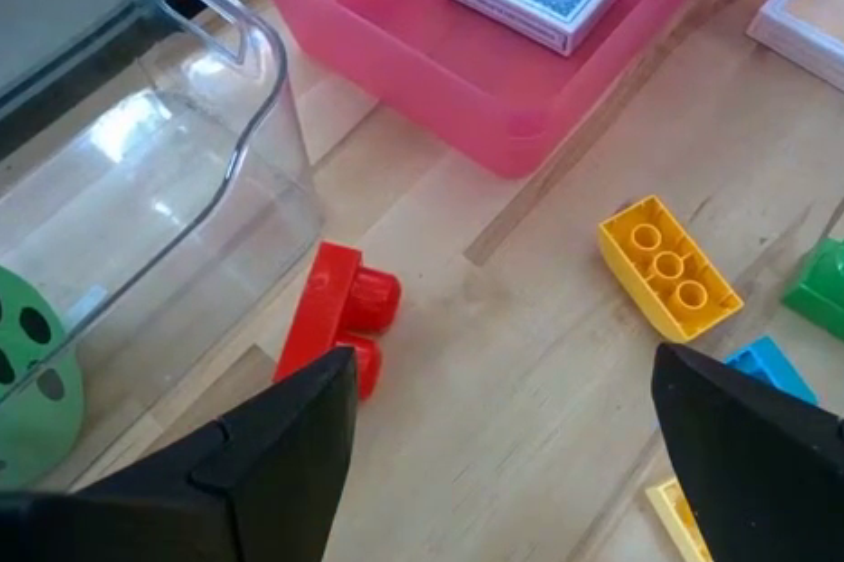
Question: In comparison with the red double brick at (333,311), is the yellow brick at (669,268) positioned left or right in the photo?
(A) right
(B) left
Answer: (A) right

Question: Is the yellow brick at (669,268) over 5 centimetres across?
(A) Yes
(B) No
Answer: (B) No

